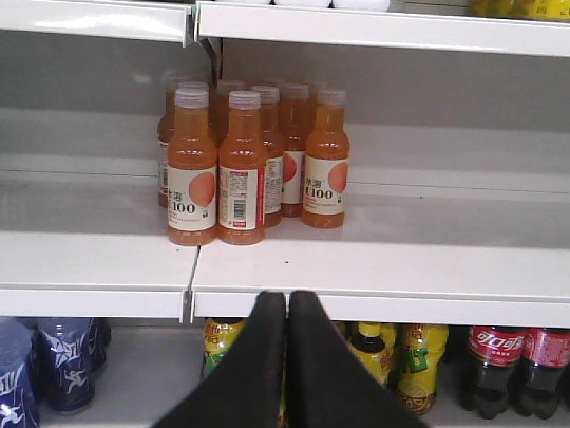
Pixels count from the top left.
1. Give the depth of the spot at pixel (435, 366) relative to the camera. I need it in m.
About 0.81m.
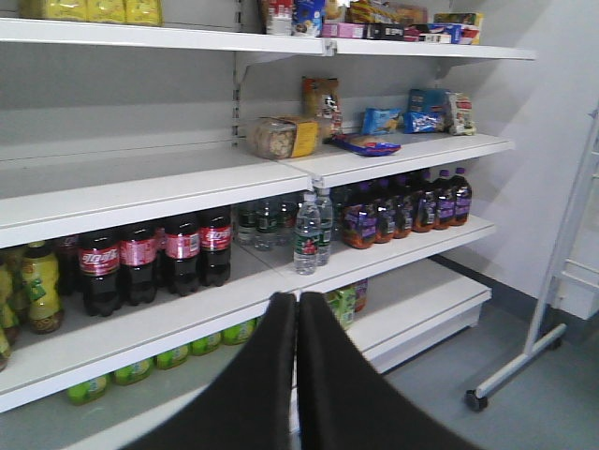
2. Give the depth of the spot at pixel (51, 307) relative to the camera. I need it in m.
About 0.93m.
